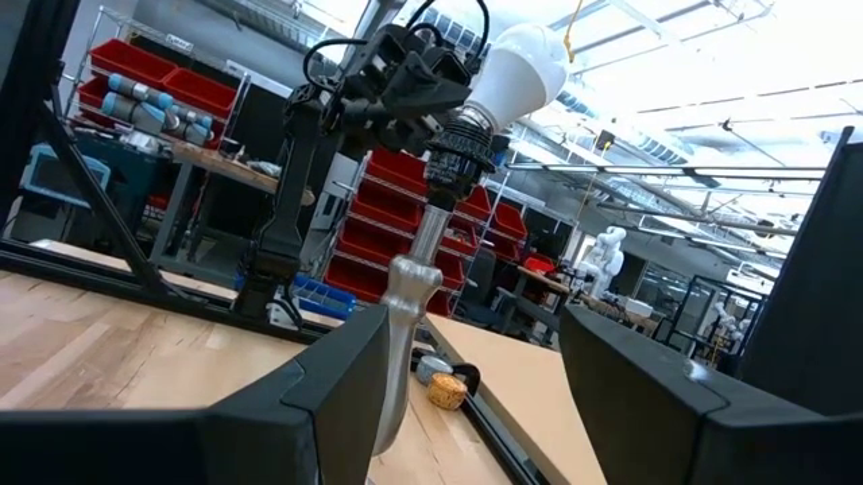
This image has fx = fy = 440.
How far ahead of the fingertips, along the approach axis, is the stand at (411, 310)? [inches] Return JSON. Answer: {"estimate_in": 6.6}
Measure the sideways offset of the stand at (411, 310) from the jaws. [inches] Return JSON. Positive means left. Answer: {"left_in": 1.0}
